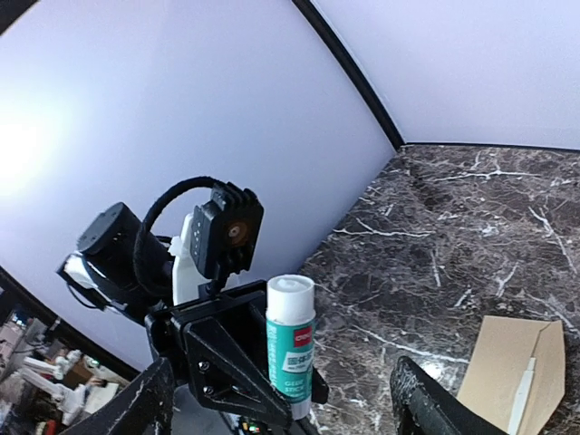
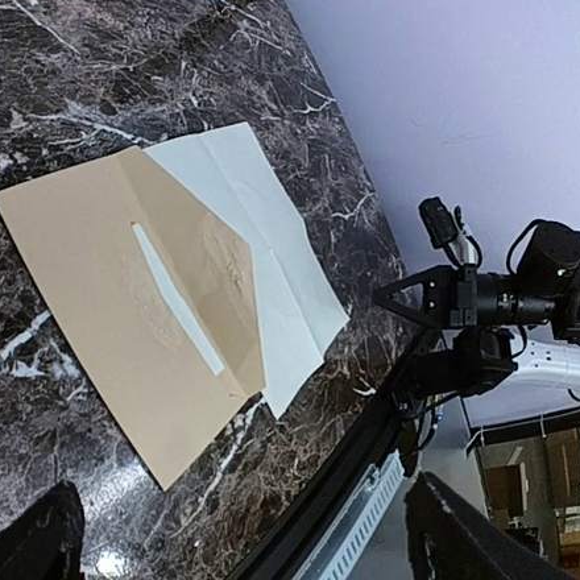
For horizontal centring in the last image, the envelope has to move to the right.
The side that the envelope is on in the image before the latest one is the right.
